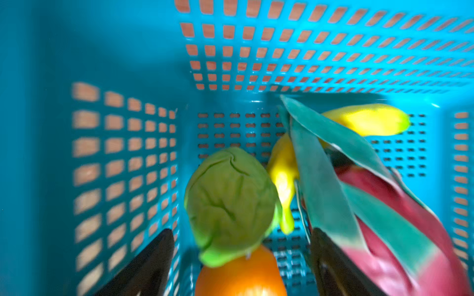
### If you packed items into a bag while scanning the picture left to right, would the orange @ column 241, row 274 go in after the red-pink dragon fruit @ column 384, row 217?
no

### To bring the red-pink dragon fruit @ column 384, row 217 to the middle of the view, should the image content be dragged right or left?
left

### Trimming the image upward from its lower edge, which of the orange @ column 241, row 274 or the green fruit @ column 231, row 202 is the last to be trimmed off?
the green fruit

